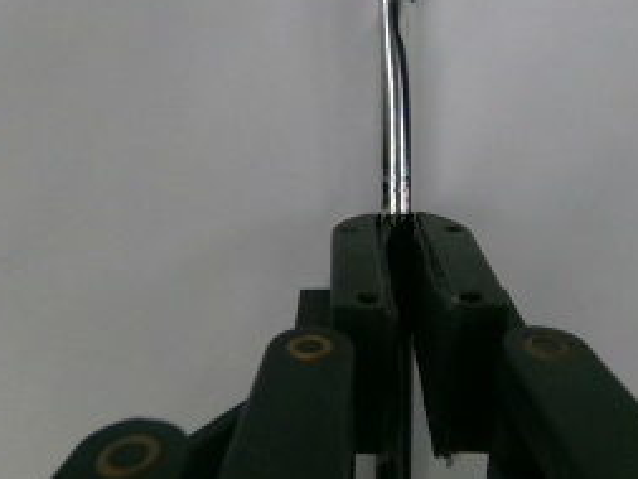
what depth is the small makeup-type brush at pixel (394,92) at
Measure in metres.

The small makeup-type brush at pixel (394,92) sits about 0.11 m away.

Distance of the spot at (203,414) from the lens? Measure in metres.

Its depth is about 0.12 m.

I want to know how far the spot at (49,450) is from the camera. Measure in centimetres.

Somewhere near 12 cm.

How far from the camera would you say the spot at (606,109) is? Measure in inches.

About 4 in.

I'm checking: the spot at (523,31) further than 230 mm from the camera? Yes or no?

no

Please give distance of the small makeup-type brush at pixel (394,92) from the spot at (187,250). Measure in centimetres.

They're about 6 cm apart.

